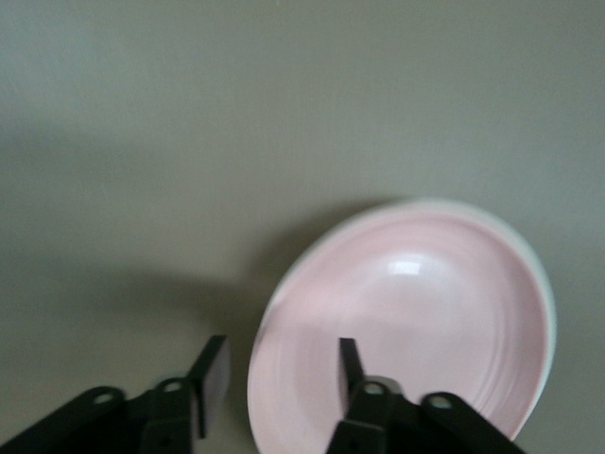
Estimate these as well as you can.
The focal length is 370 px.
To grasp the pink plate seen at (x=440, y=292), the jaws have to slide right.
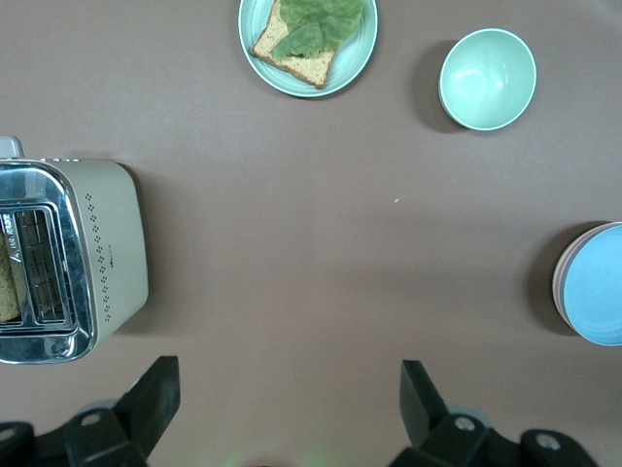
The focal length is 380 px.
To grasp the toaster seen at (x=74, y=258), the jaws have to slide left.
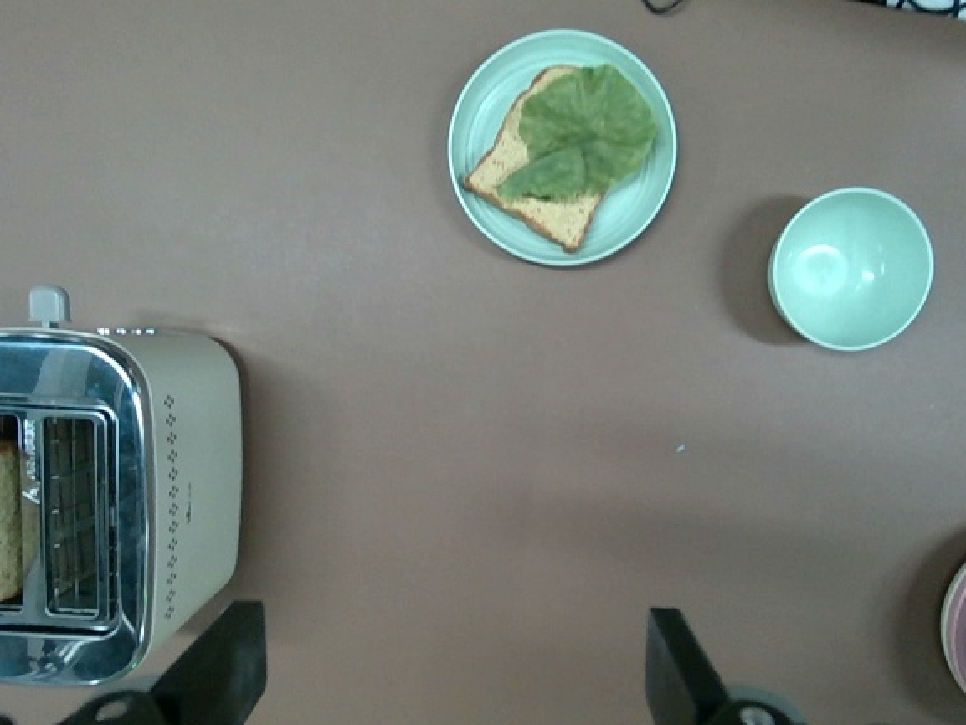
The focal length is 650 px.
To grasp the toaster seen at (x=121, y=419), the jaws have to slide left.
